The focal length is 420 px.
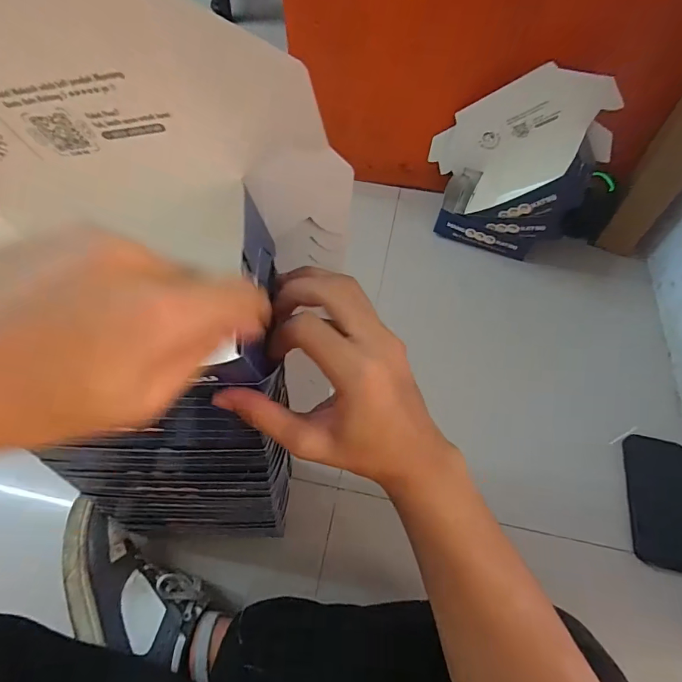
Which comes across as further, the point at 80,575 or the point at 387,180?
the point at 387,180

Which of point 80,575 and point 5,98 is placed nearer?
point 5,98

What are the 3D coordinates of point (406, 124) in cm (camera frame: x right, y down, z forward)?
(14.2, -46.6, 91.6)

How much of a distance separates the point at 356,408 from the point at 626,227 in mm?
802

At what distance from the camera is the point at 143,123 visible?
22.0 centimetres

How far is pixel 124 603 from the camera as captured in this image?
0.44 m

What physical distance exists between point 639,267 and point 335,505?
707 mm

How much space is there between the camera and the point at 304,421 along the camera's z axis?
0.787 feet

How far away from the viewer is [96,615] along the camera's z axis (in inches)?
16.84

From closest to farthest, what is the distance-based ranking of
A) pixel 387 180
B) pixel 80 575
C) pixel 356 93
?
1. pixel 80 575
2. pixel 356 93
3. pixel 387 180

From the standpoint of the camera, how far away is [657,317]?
0.74m

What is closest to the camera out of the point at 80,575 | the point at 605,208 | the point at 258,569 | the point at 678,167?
the point at 80,575

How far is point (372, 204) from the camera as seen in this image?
90.1 cm

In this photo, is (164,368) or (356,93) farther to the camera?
(356,93)

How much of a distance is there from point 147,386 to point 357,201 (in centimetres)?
82.1

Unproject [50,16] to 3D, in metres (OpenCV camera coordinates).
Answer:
(-0.124, -0.138, 0.181)

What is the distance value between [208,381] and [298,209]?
0.13 m

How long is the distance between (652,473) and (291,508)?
1.593ft

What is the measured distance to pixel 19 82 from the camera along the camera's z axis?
0.20 metres

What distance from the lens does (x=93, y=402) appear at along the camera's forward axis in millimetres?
141

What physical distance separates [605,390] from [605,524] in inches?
8.71

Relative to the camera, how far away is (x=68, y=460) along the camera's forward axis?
35.1cm

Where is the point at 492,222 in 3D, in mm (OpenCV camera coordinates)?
(269, -212, 756)
